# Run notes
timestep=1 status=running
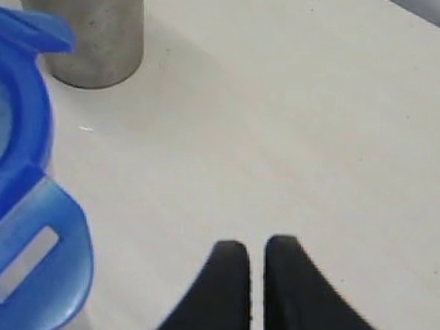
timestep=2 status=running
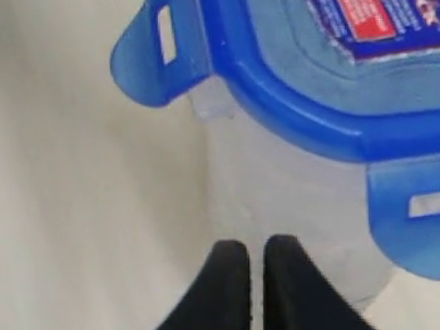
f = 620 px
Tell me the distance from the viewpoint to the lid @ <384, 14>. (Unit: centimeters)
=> 13.8
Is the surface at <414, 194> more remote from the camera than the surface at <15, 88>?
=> No.
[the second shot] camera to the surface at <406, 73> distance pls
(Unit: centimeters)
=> 13.2
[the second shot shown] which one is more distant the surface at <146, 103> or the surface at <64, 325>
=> surface at <64, 325>
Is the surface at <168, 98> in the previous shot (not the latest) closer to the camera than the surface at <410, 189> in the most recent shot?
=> No.
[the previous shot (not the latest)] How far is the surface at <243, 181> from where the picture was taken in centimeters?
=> 34.7
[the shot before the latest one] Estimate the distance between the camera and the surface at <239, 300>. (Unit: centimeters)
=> 9.0
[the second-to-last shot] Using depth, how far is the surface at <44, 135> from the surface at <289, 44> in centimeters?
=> 29.7
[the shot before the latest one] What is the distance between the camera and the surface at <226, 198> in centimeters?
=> 33.9
